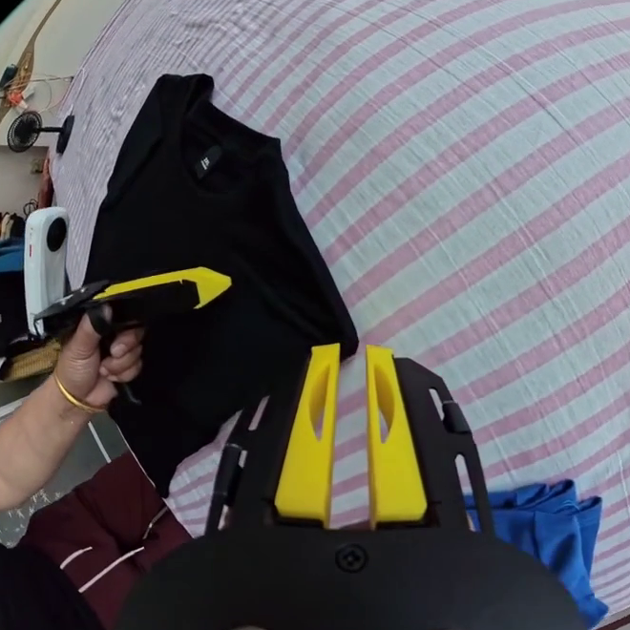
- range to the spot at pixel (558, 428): 15.5 cm
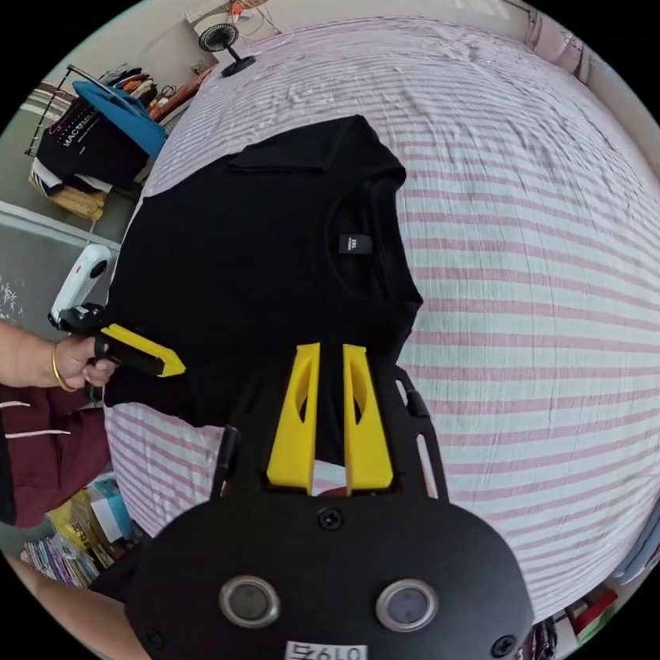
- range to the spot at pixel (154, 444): 36.9 cm
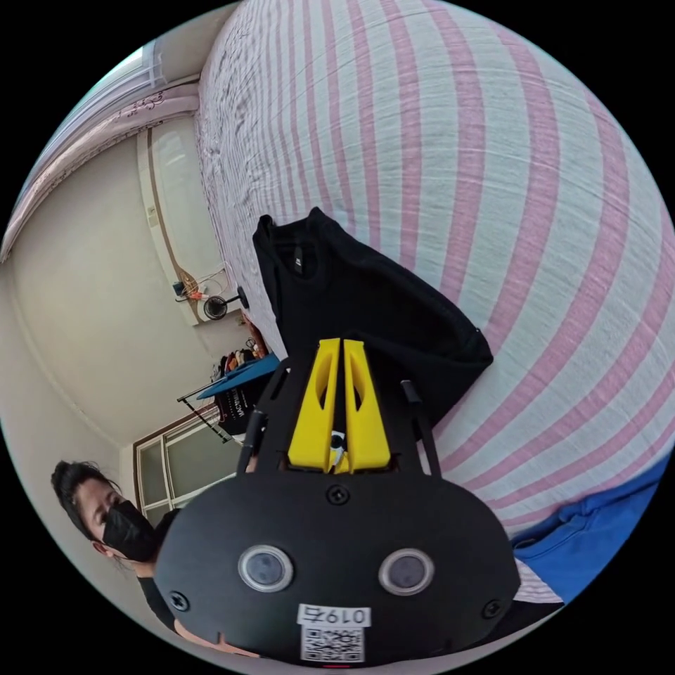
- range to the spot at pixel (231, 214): 76.8 cm
